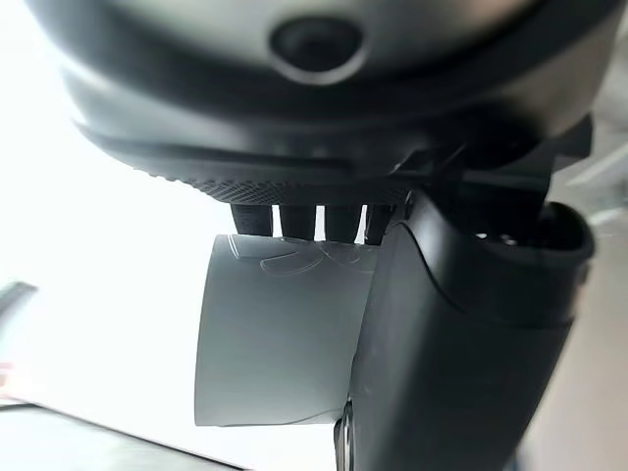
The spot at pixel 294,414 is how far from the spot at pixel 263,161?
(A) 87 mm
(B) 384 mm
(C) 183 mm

A

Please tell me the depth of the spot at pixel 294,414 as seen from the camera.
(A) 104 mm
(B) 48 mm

A

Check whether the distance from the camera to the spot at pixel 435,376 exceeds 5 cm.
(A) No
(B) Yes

B

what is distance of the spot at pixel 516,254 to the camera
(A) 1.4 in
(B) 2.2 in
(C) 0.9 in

B

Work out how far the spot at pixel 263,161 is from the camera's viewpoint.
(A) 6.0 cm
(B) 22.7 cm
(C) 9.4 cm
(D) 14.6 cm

A

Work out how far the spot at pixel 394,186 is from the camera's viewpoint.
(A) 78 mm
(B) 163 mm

A

